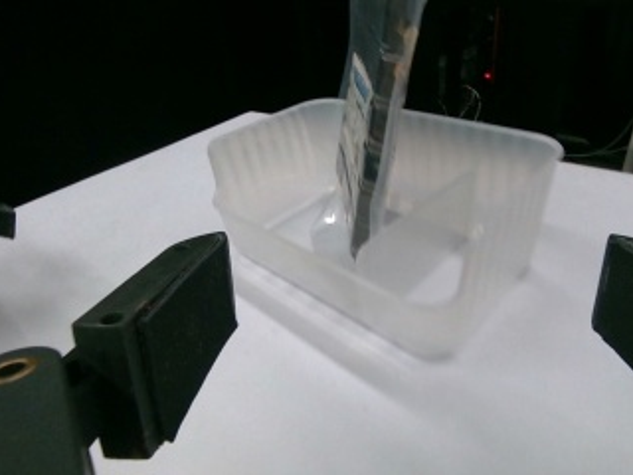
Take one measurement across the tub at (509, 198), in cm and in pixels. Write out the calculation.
Physical span ≈ 24.6 cm
Opposite edges: (216, 189), (531, 257)
Span in pixels = √((531 - 216)² + (257 - 189)²) = 322 px
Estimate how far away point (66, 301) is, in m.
0.332
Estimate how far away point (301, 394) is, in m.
0.244
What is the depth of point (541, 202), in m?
0.277
